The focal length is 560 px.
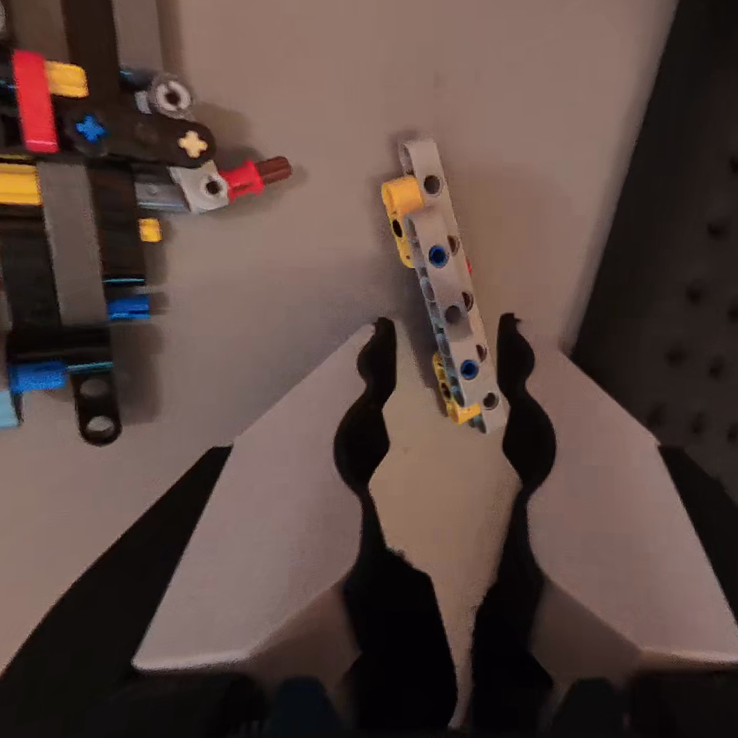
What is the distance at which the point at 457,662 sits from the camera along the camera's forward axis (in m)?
0.196

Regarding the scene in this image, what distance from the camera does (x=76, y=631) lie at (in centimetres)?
7.1

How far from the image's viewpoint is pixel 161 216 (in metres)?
0.135

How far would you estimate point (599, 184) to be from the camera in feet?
0.570

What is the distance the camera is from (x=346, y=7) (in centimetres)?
13.9

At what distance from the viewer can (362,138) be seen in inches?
5.75

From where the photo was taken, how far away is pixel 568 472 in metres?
0.085

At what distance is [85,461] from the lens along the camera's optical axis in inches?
5.52

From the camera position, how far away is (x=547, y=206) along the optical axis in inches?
6.64

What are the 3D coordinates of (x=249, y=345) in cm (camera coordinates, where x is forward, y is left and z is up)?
(14.7, 2.8, 0.5)
